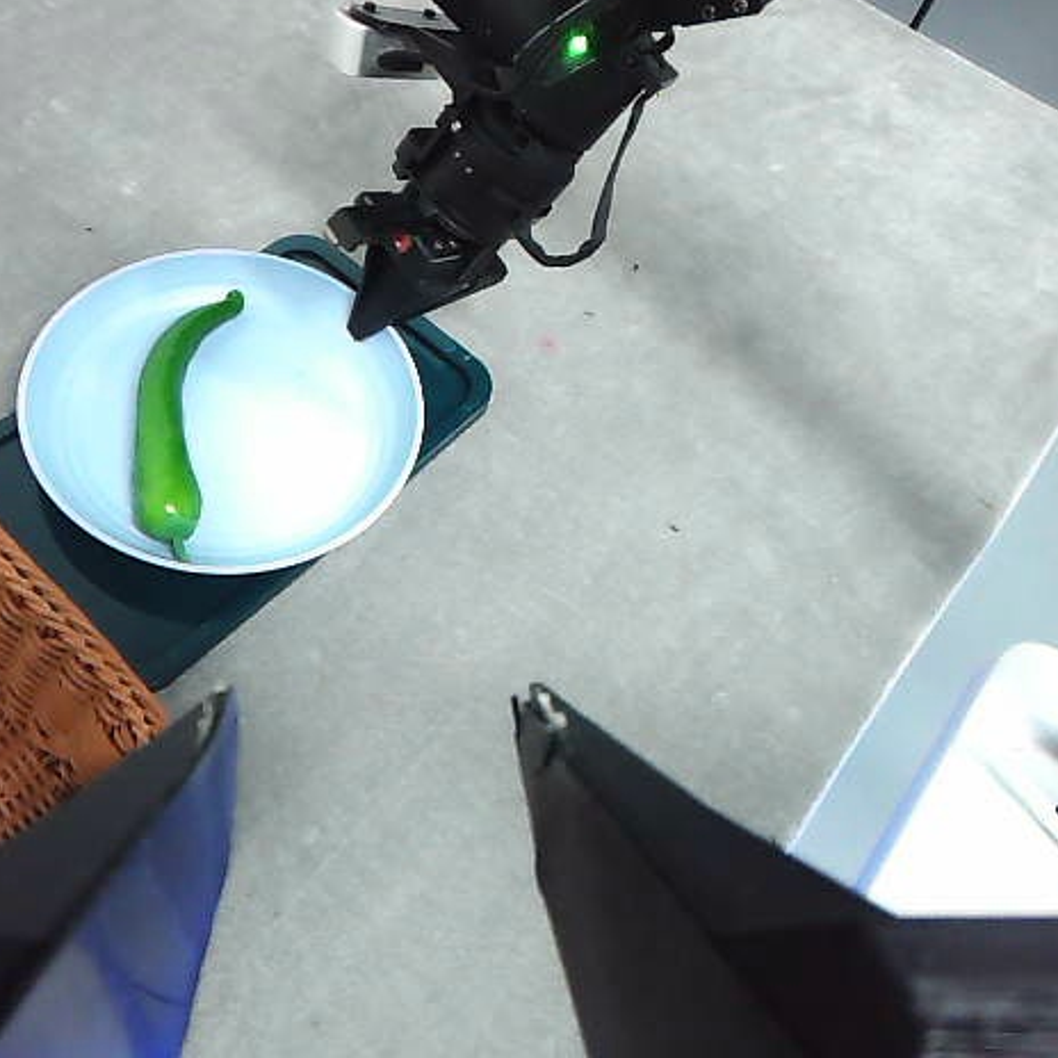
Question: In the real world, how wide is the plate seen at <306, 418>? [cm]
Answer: 20.4 centimeters.

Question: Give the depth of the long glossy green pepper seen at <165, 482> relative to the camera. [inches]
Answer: 19.5 inches.

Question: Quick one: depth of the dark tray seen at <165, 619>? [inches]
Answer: 19.0 inches.

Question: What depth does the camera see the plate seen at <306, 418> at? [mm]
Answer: 552 millimeters.

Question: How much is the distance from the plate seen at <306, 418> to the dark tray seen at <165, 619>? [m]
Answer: 0.136 meters.

